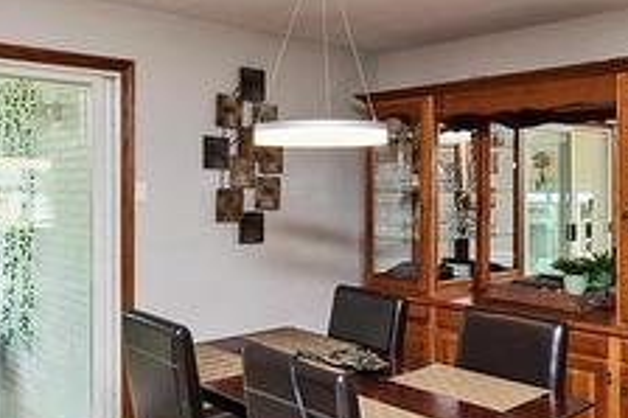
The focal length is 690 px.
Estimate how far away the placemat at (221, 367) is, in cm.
272.3
